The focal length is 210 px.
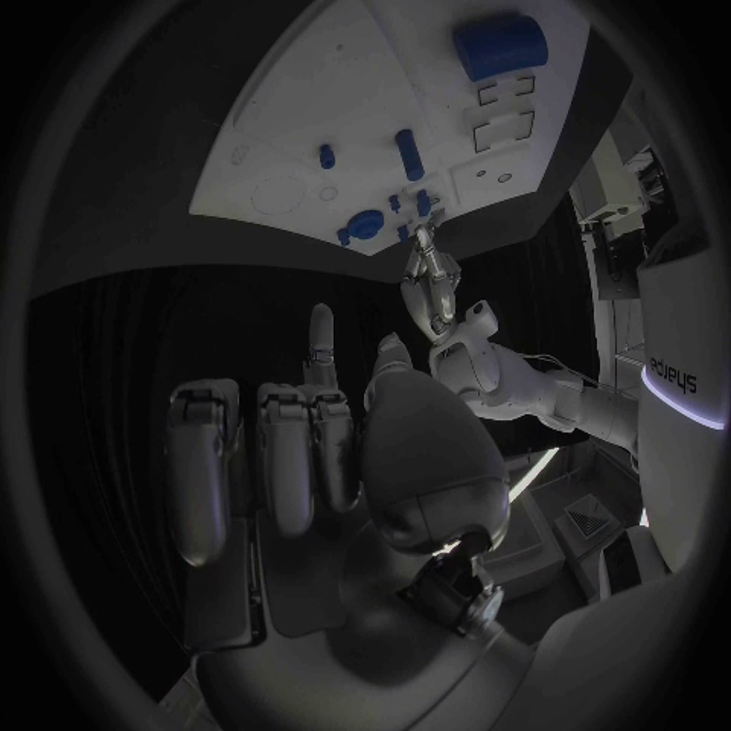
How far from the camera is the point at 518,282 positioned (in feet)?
3.370

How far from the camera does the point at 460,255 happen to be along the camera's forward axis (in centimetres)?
61.6

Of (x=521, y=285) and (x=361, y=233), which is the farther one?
(x=521, y=285)

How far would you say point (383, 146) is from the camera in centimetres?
15.1

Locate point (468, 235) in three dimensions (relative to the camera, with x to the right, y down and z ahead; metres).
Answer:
(0.285, -0.278, 0.456)

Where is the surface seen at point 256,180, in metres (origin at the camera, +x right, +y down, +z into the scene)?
(-0.108, -0.153, 0.160)

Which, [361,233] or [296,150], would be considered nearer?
[296,150]

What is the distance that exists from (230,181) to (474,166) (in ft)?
0.946

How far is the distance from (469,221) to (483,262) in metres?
0.816

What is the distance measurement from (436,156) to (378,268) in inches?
16.24

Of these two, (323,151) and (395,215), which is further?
(395,215)

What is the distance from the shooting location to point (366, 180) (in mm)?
212

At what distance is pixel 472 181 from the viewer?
22.6 centimetres

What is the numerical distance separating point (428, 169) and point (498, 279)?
3.696ft

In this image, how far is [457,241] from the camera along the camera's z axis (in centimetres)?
49.0

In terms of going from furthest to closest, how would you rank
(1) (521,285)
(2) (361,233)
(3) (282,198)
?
(1) (521,285), (2) (361,233), (3) (282,198)

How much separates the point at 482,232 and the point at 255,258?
0.538m

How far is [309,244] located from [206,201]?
20.5 centimetres

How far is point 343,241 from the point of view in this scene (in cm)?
32.0

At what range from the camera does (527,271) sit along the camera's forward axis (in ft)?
3.279

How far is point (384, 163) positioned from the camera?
0.175m

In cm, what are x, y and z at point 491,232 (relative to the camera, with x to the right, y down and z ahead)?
(35.4, -29.1, 44.3)

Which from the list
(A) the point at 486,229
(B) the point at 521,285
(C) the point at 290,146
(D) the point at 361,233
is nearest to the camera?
(C) the point at 290,146
